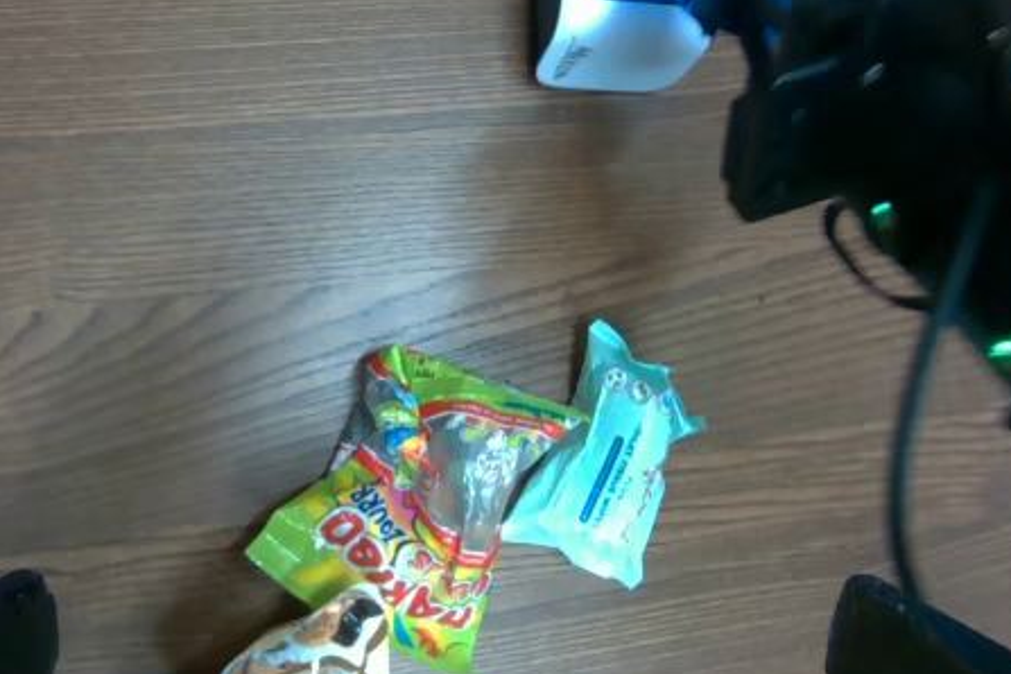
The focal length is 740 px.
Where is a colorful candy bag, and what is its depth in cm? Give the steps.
Pixel: (392, 523)
Edge pixels: (370, 583), (467, 371)
Span in pixels = sqrt((467 - 370)^2 + (583 - 371)^2) = 233 px
Real span ≈ 11.8 cm
Depth = focal length * real span / span in pixels = 740 * 11.8 / 233 = 37.5 cm
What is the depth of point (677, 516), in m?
0.440
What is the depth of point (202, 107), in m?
0.397
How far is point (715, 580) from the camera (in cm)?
44.4
